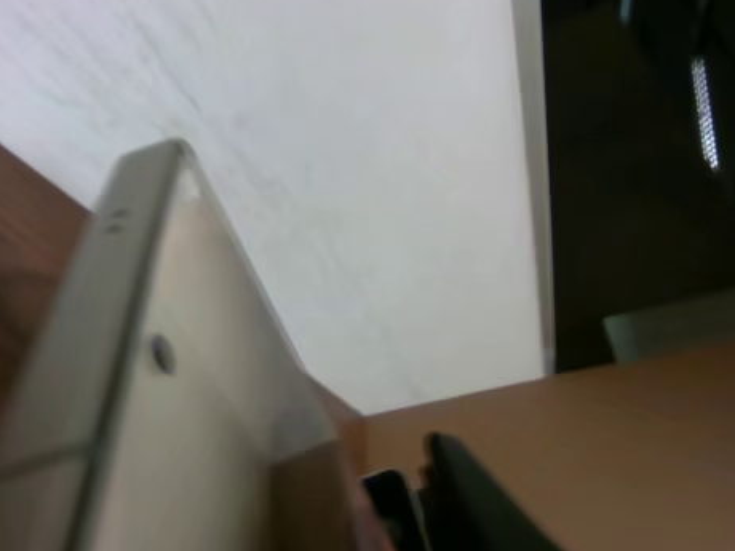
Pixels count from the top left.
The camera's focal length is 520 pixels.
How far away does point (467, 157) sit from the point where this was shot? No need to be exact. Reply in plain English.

Point (467, 157) sits about 17 inches away.

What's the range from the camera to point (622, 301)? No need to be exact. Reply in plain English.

Point (622, 301) sits about 36 inches away.

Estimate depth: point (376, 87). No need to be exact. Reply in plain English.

About 14 inches from the camera.

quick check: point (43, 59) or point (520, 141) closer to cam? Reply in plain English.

point (43, 59)

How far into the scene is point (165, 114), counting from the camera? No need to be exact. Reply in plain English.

Close to 14 inches.

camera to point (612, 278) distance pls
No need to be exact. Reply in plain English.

It's about 37 inches away.

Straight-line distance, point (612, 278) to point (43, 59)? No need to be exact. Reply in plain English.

Just about 36 inches.

